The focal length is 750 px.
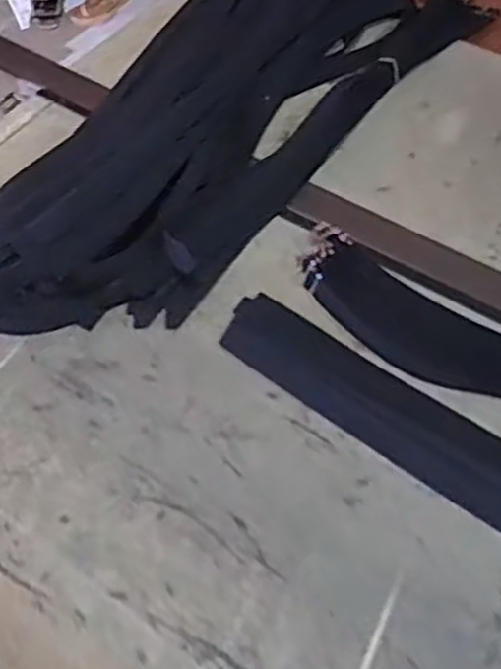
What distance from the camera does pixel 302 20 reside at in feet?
3.258

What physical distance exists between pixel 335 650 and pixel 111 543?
0.610ft

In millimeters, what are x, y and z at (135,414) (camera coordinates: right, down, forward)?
(-106, 65, 717)

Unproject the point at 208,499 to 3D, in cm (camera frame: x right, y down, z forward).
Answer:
(-3.7, 12.8, 68.5)

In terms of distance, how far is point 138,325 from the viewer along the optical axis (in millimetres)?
768

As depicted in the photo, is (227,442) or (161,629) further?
(227,442)

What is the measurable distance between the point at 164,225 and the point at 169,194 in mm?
47

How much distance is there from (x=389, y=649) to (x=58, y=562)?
0.850 feet

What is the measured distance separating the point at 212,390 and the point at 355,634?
0.223 metres

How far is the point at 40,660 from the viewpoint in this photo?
0.616 metres

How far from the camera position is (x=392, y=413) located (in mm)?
733

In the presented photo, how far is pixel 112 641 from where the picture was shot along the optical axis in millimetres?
627

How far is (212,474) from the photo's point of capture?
2.287 feet

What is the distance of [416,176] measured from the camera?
0.911m

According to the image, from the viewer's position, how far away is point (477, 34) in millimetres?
1124

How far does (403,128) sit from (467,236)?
0.172 meters

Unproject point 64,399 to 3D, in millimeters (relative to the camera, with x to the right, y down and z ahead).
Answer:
(-171, 53, 718)

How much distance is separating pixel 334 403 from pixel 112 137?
0.390 metres

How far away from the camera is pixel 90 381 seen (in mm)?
729
